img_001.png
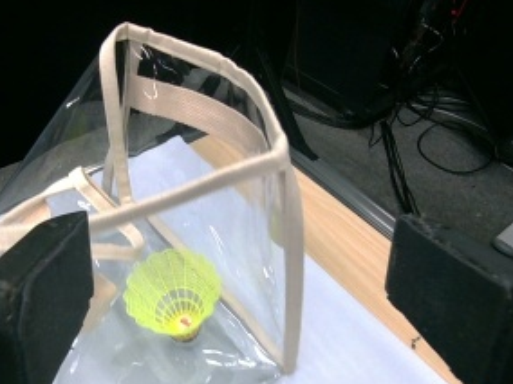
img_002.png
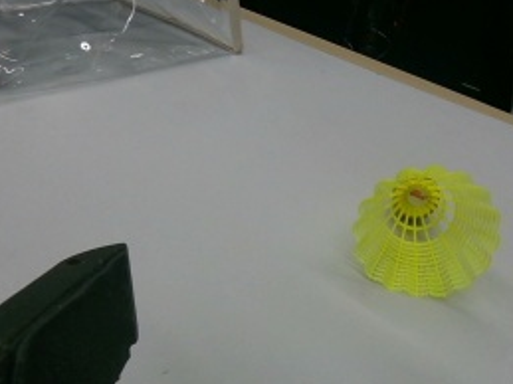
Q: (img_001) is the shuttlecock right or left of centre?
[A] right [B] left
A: B
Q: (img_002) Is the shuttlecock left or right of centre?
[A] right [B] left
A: A
